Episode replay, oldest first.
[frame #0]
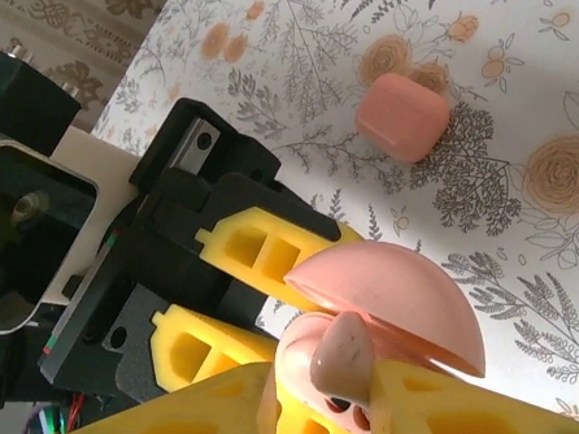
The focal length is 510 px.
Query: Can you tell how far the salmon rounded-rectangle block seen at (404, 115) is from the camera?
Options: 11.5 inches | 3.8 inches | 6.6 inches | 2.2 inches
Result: 11.5 inches
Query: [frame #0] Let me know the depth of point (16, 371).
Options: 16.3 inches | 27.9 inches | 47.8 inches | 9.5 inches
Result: 16.3 inches
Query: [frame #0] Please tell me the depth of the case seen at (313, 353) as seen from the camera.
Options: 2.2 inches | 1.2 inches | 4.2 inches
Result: 4.2 inches
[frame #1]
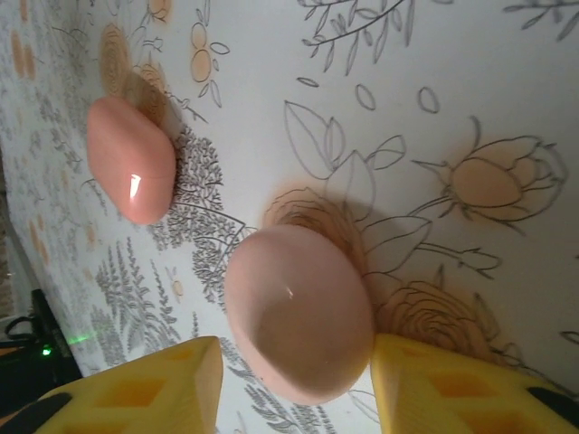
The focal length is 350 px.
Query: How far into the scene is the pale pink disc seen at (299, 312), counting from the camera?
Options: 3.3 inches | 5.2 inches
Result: 3.3 inches
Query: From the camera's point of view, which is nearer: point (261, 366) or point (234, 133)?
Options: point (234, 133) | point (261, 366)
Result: point (261, 366)
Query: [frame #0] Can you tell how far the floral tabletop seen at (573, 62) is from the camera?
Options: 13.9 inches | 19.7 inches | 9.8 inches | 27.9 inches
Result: 9.8 inches
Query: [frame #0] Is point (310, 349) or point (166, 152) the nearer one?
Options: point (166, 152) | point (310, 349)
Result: point (310, 349)
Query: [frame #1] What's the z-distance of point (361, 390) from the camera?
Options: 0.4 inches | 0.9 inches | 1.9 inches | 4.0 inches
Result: 4.0 inches
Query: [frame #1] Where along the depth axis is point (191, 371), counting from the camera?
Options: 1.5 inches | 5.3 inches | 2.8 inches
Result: 2.8 inches
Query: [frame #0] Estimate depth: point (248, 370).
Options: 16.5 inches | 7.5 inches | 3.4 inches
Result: 3.4 inches
